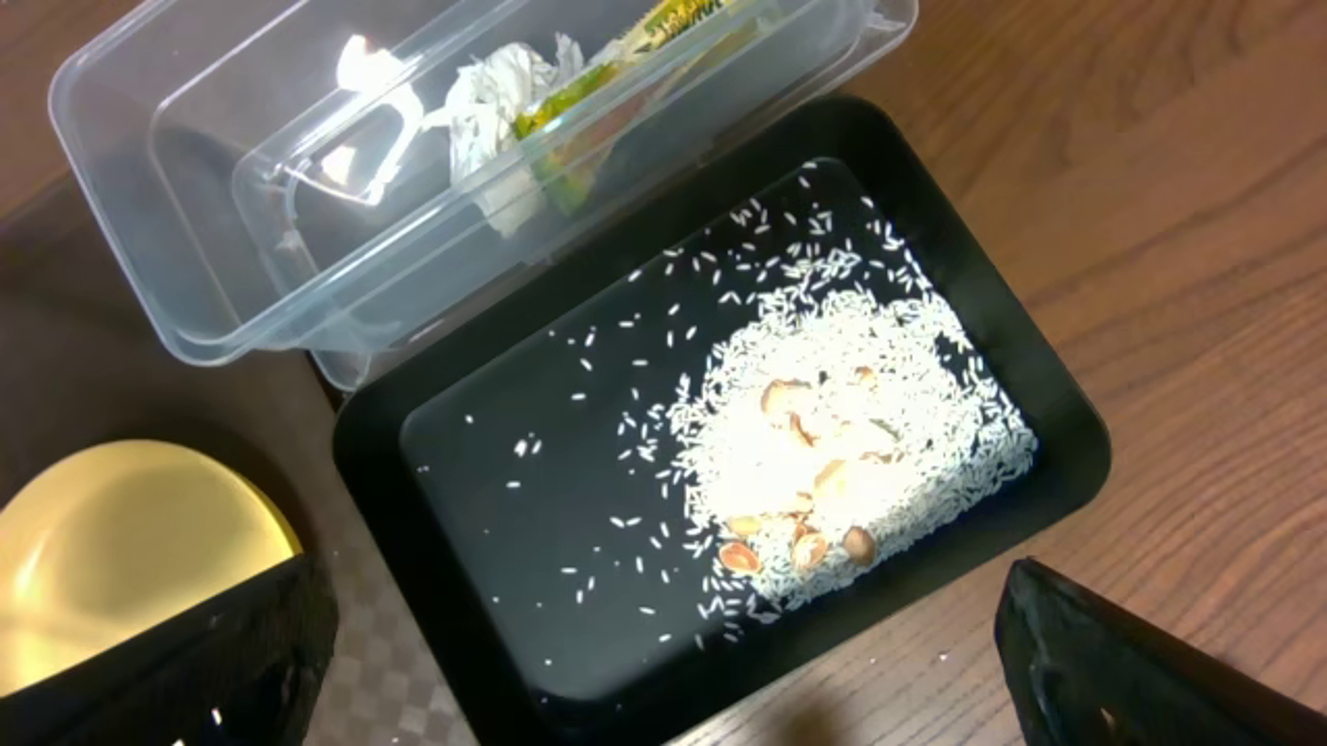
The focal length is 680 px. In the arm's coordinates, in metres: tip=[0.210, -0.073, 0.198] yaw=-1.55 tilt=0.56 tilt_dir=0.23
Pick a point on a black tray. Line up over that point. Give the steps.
Black tray: at (519, 601)
Where the gripper would land: (721, 502)
Error right in the image ≈ -0.093 m
Error up in the image ≈ -0.047 m
Image right, in the arm's axes = (cos(yaw), sin(yaw)) = (cos(-1.55), sin(-1.55)) = (0.021, -1.000)
Image up, in the arm's axes = (-sin(yaw), cos(yaw)) = (1.000, 0.021)
Move = error right * image right + error up * image up = -0.093 * (0.021, -1.000) + (-0.047) * (1.000, 0.021) = (-0.049, 0.092) m
New position = tip + move = (0.210, -0.073) + (-0.049, 0.092) = (0.161, 0.019) m
Length of the move = sqrt((-0.049)^2 + 0.092^2) = 0.104 m
Lined up before the move (within 0.02 m)? 0.104 >= 0.02, so no
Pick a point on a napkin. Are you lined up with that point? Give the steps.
Napkin: at (488, 135)
Where the gripper would land: (721, 502)
Error right in the image ≈ -0.098 m
Error up in the image ≈ 0.158 m
Image right, in the arm's axes = (cos(yaw), sin(yaw)) = (cos(-1.55), sin(-1.55)) = (0.021, -1.000)
Image up, in the arm's axes = (-sin(yaw), cos(yaw)) = (1.000, 0.021)
Move = error right * image right + error up * image up = -0.098 * (0.021, -1.000) + 0.158 * (1.000, 0.021) = (0.156, 0.101) m
New position = tip + move = (0.210, -0.073) + (0.156, 0.101) = (0.366, 0.028) m
Length of the move = sqrt(0.156^2 + 0.101^2) = 0.186 m
Lined up (within 0.02 m)? 0.186 >= 0.02, so no
